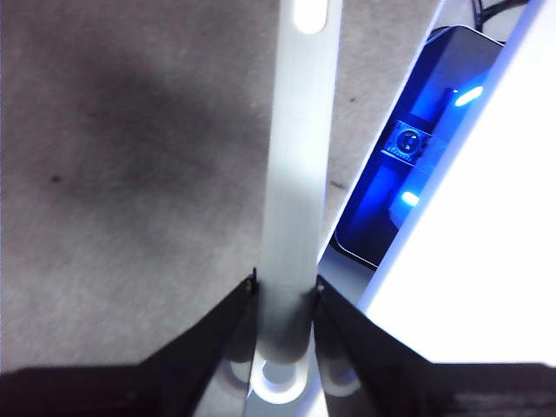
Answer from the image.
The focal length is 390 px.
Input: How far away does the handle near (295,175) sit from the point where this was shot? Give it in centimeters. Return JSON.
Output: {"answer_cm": 11.2}
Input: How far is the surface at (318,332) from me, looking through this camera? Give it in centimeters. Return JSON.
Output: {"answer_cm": 11.5}
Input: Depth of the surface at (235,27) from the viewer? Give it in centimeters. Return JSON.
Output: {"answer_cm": 21.0}
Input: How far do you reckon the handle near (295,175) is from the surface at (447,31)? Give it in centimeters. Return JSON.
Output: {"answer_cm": 85.8}
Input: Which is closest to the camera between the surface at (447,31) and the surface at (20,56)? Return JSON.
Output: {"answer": "surface at (20,56)"}
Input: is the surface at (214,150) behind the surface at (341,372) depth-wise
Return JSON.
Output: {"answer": true}
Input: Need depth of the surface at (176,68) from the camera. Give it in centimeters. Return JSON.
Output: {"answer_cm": 21.4}
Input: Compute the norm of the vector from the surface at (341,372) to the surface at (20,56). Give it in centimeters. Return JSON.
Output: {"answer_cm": 23.3}
